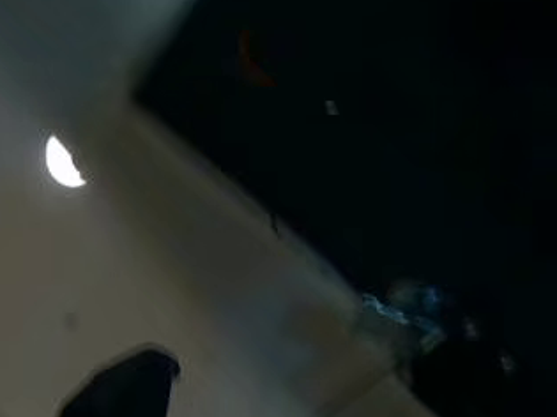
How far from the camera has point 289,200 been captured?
2.194 feet

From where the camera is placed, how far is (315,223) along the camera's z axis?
26.51 inches

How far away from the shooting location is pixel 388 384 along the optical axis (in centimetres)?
75.1

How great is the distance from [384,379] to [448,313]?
4.34 inches

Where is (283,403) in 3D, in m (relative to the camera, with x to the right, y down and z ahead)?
(0.006, 0.215, 0.782)

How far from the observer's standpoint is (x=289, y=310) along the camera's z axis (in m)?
0.726

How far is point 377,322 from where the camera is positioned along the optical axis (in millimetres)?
712

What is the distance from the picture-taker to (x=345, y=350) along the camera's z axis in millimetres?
737

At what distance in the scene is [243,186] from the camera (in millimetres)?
672

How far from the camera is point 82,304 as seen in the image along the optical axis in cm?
76.7

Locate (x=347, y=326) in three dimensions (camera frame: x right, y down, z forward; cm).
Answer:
(7.0, 11.9, 72.3)

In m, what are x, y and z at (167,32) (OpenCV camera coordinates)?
(-0.095, -0.151, 0.636)

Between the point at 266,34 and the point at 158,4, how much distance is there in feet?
0.316

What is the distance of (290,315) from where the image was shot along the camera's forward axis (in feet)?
2.389
